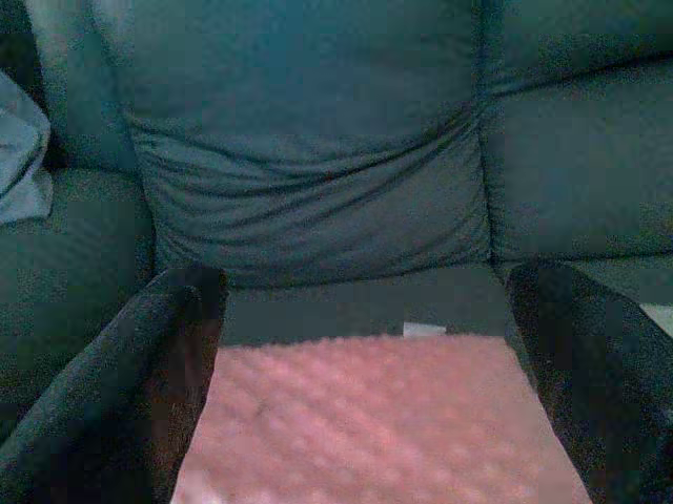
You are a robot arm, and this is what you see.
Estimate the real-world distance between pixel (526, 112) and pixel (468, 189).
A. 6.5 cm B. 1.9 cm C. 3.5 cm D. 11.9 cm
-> D
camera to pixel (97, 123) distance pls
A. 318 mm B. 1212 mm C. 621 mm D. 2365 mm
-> C
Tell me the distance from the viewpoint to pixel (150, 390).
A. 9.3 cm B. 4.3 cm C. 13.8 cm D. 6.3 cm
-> D
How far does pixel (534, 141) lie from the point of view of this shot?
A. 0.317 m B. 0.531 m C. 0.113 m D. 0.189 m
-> B
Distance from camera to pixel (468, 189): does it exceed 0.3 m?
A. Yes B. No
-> A
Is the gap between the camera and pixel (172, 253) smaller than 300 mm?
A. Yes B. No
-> B
